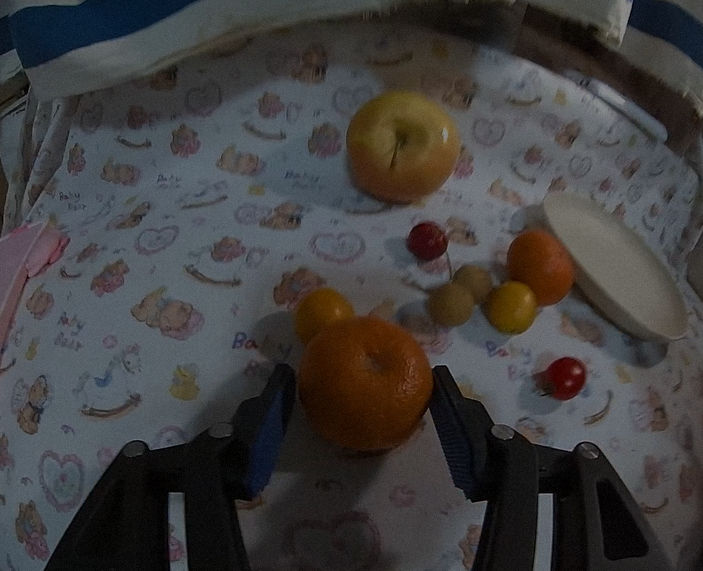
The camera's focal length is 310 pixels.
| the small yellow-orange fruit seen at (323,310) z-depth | 13.4 centimetres |
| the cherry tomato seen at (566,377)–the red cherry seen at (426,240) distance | 11.7 centimetres |
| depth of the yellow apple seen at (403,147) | 20.1 centimetres |
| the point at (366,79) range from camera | 22.1 centimetres |
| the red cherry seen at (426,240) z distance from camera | 19.1 centimetres |
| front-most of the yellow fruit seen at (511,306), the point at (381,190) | the yellow fruit seen at (511,306) |
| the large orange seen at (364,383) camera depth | 9.2 centimetres |
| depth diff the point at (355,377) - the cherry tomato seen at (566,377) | -3.3 centimetres |
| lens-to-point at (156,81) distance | 19.0 centimetres |
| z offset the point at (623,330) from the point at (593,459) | 12.1 centimetres |
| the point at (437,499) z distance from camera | 10.1 centimetres |
